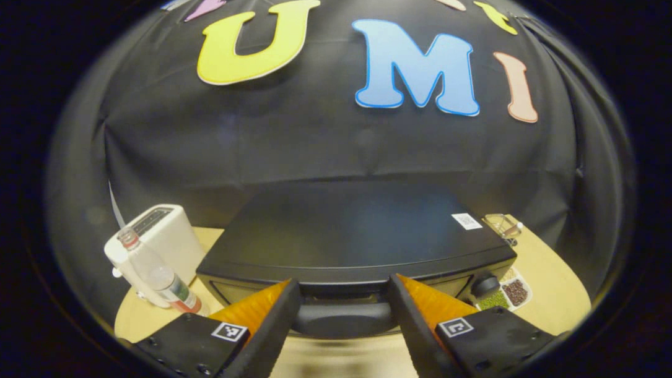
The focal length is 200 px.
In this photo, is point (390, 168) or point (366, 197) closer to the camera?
point (366, 197)

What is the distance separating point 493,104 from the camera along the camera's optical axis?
1.282 feet

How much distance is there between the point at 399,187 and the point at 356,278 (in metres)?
0.232

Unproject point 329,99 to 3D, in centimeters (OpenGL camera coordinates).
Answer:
(-1.6, 22.9, -40.7)

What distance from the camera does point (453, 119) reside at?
41.9cm

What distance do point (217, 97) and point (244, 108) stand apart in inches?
3.58

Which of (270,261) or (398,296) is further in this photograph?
(270,261)

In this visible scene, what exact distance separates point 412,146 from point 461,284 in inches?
15.13

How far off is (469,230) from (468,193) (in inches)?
16.12

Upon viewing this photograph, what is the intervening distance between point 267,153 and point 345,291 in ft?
1.332

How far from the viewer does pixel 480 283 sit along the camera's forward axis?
153 millimetres

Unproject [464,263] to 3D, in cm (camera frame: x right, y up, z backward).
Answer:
(12.0, -7.9, -14.5)

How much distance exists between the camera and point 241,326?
6.5cm

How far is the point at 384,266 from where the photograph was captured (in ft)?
0.515

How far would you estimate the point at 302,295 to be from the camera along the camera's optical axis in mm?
145

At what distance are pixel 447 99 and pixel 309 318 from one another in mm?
554

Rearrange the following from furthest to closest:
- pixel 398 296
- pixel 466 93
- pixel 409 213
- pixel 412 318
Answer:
1. pixel 466 93
2. pixel 409 213
3. pixel 398 296
4. pixel 412 318

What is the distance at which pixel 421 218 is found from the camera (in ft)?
0.765

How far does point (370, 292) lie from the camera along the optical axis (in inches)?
5.65

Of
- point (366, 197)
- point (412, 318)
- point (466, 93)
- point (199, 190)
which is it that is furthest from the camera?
point (199, 190)

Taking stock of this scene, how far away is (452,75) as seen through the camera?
368mm

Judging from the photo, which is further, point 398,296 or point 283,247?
point 283,247

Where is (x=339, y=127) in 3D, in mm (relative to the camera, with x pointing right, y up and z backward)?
(8, 160, -436)
